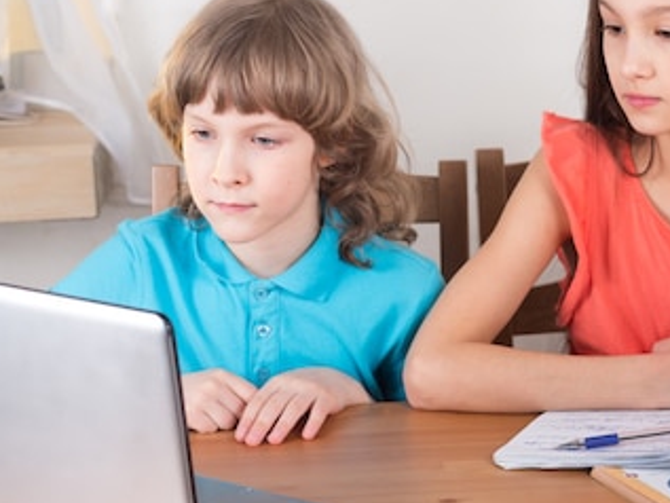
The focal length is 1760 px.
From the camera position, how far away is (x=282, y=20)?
6.06 feet

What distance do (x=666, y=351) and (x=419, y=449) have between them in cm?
27

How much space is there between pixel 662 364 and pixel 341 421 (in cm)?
30

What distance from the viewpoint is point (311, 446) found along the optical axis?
1.53m

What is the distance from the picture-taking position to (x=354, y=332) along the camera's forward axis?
189 centimetres

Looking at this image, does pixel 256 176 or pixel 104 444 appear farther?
pixel 256 176

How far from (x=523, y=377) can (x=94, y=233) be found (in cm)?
99

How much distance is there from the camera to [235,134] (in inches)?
70.8

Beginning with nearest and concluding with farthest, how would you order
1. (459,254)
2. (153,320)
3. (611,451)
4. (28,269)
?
(153,320)
(611,451)
(459,254)
(28,269)

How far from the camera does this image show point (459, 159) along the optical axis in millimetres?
2262

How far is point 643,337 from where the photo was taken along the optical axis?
1.92 m

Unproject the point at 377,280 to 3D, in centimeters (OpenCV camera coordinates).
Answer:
(5, 3, 190)

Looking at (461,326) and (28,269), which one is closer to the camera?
(461,326)

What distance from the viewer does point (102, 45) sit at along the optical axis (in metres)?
2.32

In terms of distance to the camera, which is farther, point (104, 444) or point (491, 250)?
point (491, 250)

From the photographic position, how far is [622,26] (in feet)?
5.73

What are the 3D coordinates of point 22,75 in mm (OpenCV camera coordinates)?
(-431, -243, 2448)

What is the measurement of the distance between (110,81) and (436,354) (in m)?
0.82

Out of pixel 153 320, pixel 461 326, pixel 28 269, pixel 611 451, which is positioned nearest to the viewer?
pixel 153 320

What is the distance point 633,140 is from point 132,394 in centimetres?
96

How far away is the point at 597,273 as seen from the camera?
191 cm

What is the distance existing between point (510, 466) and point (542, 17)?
1039mm

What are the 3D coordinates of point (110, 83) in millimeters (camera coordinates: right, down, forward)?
(-291, -218, 2304)
